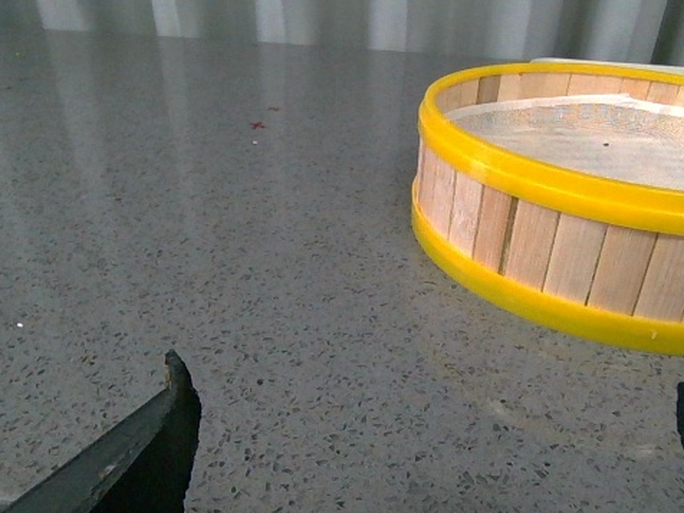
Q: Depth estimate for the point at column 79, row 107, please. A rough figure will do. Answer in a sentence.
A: The estimated depth of the point at column 79, row 107 from the camera is 51 cm.
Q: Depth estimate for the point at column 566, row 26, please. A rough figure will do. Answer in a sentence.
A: The estimated depth of the point at column 566, row 26 from the camera is 74 cm.
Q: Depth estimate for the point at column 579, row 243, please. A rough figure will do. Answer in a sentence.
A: The estimated depth of the point at column 579, row 243 from the camera is 21 cm.
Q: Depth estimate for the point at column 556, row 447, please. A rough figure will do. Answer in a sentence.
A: The estimated depth of the point at column 556, row 447 from the camera is 18 cm.
